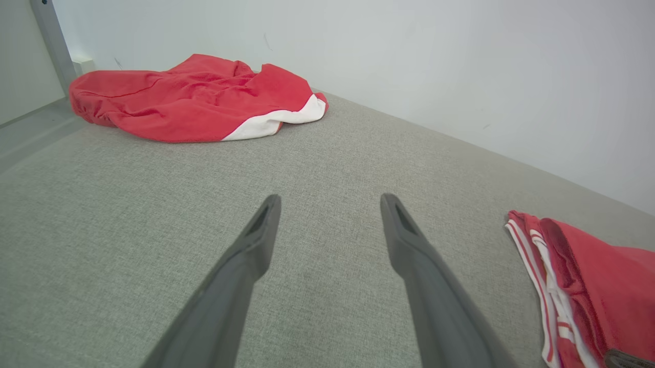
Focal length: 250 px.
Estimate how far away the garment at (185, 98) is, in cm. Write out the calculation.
Real span ≈ 32.2 cm
Opposite edges: (71, 102), (322, 94)
Span in the image = sqrt((322 - 71)^2 + (102 - 94)^2) = 251 px
Distance = focal length * real span / span in the image = 250 * 32.2 / 251 = 32.1 cm
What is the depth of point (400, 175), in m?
0.308
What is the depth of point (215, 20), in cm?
59.7
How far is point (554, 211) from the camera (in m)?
0.339
